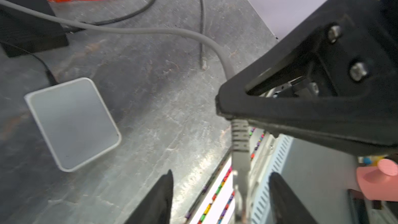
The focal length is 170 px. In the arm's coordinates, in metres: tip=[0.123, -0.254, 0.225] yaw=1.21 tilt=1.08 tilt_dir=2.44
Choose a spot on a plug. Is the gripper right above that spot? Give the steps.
Plug: pixel (242, 195)
Where the gripper would land: (215, 186)
Error right in the picture ≈ 0.000 m
Error up in the picture ≈ -0.004 m
Picture right, in the arm's axes = (cos(yaw), sin(yaw)) = (cos(1.21), sin(1.21)) = (0.353, 0.936)
Picture up, in the arm's axes = (-sin(yaw), cos(yaw)) = (-0.936, 0.353)
Move = error right × picture right + error up × picture up = 0.000 × (0.353, 0.936) + (-0.004) × (-0.936, 0.353) = (0.004, -0.001) m
New position = tip + move = (0.123, -0.254) + (0.004, -0.001) = (0.127, -0.255) m
Length of the move = √(0.004² + (-0.001)²) = 0.004 m
Lined up (within 0.02 m)? 0.004 < 0.02, so yes
